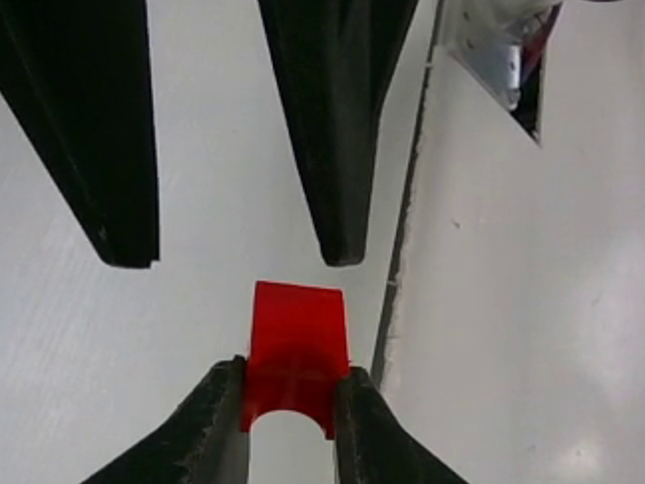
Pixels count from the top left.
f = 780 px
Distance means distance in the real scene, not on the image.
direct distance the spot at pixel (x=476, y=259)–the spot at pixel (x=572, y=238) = 14.9 centimetres
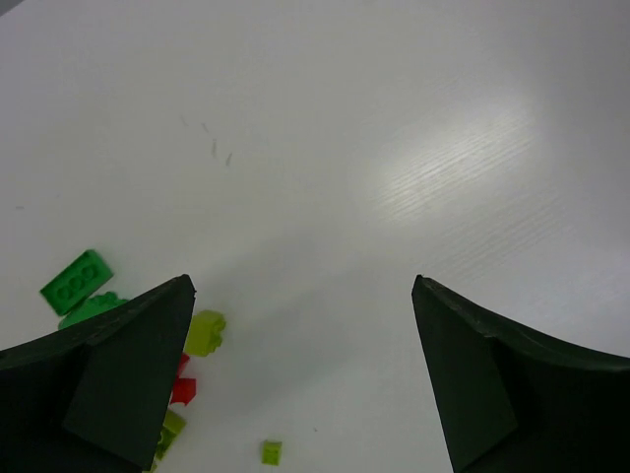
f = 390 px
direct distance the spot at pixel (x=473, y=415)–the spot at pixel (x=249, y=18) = 36.3 centimetres
